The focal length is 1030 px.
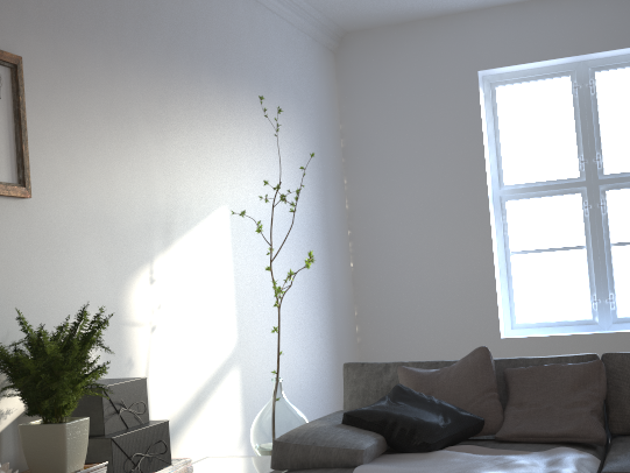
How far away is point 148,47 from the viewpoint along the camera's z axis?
430cm

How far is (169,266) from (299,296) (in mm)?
1697

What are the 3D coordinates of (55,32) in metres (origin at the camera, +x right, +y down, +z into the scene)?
(-0.91, -0.72, 3.58)

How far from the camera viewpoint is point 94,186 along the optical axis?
3.75 meters

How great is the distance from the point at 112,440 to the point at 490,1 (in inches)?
171

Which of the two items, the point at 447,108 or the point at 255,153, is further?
the point at 447,108

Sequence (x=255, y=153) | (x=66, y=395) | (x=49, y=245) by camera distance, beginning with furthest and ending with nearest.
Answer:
(x=255, y=153)
(x=49, y=245)
(x=66, y=395)

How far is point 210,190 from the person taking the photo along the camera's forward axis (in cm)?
479

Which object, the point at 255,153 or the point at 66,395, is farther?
the point at 255,153

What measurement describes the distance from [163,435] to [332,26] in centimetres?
385

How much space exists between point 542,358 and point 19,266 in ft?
7.34

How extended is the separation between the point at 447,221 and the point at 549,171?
73 centimetres

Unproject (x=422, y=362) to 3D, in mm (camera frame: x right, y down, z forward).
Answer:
(462, 551, 4557)

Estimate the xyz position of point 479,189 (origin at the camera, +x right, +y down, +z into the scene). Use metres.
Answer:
(1.04, -0.30, 6.75)

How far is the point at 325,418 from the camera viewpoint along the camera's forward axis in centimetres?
409

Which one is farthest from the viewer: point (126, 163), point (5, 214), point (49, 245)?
point (126, 163)

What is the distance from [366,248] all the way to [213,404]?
8.48 feet

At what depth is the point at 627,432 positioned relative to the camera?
423cm

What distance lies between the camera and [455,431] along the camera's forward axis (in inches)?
155

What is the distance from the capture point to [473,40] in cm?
679

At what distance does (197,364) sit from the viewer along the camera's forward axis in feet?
14.7

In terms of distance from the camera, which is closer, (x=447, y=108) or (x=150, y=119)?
(x=150, y=119)

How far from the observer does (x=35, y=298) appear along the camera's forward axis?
3302mm
